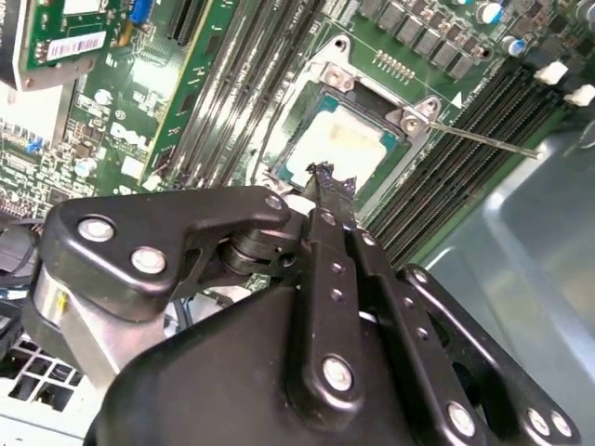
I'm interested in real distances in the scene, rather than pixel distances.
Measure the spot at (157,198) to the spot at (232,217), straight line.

2 centimetres

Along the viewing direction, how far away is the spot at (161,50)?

18 centimetres

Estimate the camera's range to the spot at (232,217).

10 centimetres

